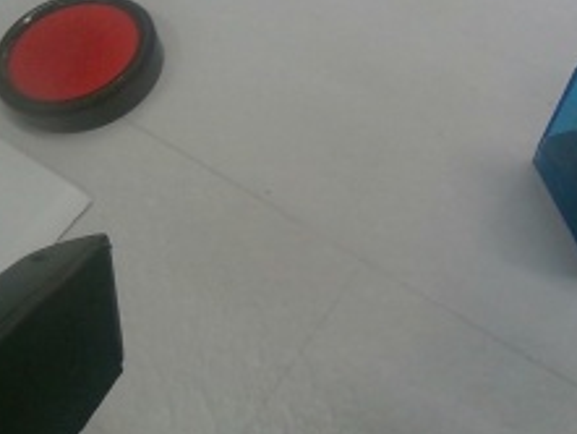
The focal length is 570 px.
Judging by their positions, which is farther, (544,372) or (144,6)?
(144,6)

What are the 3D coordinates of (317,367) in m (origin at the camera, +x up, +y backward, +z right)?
(-0.048, -0.180, 0.010)

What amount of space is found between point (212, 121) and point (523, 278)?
0.133 metres

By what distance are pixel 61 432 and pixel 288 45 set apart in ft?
0.655

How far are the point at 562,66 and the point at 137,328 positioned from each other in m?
0.190

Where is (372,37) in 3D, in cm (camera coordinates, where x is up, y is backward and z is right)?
(7.7, -24.1, 3.6)

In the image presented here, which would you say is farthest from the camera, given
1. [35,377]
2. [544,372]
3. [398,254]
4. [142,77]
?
[142,77]

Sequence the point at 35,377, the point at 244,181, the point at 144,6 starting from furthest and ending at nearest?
the point at 144,6, the point at 244,181, the point at 35,377

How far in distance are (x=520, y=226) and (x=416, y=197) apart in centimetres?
3.8

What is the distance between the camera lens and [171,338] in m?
0.193

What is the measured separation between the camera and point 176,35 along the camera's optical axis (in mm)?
259

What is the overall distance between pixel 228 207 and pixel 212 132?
3.6cm

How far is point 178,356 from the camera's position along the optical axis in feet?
0.621

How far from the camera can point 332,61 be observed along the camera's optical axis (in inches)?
9.37

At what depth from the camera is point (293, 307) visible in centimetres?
19.0

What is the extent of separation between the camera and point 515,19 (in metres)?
0.235

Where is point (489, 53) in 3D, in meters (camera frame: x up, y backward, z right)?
(0.068, -0.228, 0.084)

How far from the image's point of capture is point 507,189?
19.8 centimetres

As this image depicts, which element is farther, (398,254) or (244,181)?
(244,181)

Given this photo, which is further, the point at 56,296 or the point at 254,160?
the point at 254,160

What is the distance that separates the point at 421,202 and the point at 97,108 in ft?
0.431

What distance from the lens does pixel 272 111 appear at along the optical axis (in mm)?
230

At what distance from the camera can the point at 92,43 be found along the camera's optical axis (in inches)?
9.72
